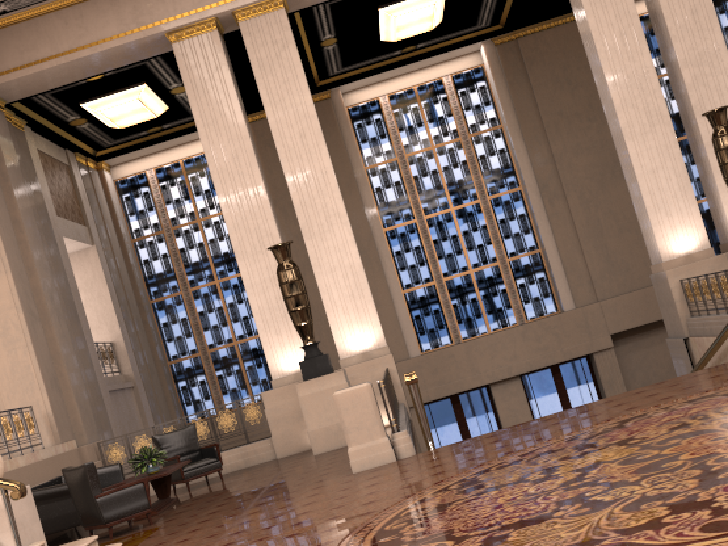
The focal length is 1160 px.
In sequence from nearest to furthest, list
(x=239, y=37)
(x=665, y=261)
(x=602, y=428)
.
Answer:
1. (x=602, y=428)
2. (x=665, y=261)
3. (x=239, y=37)

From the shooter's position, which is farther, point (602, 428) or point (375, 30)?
point (375, 30)

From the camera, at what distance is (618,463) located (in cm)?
716

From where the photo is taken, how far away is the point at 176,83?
20.2m

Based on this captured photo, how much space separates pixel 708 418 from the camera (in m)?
7.97

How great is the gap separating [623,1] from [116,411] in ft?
34.5

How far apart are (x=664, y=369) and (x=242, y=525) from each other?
15404mm

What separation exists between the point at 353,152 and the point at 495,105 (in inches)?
123

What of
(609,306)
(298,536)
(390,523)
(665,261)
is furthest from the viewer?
(609,306)

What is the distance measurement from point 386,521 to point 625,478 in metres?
1.74

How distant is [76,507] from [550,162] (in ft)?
46.1

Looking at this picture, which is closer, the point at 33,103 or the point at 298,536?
the point at 298,536

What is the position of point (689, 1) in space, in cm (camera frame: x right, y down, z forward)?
(459, -381, 1670)

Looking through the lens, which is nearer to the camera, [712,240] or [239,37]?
[239,37]

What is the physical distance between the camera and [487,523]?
6.46 metres

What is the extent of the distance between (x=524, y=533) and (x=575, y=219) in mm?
17879

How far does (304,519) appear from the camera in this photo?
29.1 feet

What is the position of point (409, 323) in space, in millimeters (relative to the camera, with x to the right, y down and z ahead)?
(921, 1025, 23303)

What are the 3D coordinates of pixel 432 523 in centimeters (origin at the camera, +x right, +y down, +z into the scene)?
(42, 153, 700)

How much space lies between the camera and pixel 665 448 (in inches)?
285

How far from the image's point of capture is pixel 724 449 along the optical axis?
658 centimetres

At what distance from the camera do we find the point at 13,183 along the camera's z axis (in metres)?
16.9

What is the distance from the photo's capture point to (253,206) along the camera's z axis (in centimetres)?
1669
